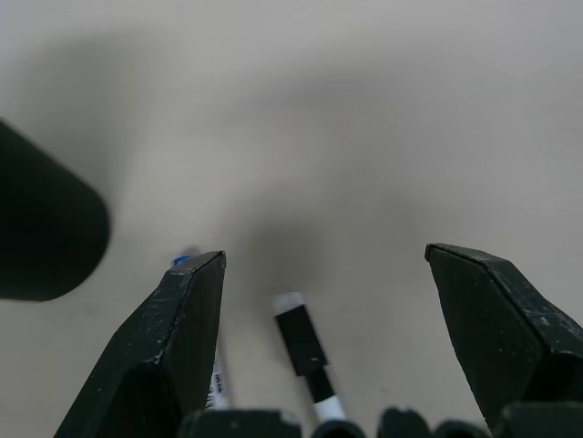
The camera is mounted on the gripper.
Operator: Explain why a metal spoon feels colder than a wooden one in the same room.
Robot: Metal conducts heat away from your hand faster than wood does.
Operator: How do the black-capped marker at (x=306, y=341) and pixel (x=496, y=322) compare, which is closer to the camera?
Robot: pixel (x=496, y=322)
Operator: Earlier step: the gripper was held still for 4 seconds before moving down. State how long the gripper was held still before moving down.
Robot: 4 seconds
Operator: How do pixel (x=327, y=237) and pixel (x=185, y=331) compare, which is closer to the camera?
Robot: pixel (x=185, y=331)
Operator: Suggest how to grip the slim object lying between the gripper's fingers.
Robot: Pinch gently across its middle
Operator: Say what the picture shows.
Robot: Two black gripper fingers reach over a plain pale surface with a slim black-and-white object between them, another slim object partly hidden by the left finger, and a dark rounded object at the left edge.
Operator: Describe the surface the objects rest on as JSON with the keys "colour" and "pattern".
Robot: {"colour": "pale grey", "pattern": "plain"}
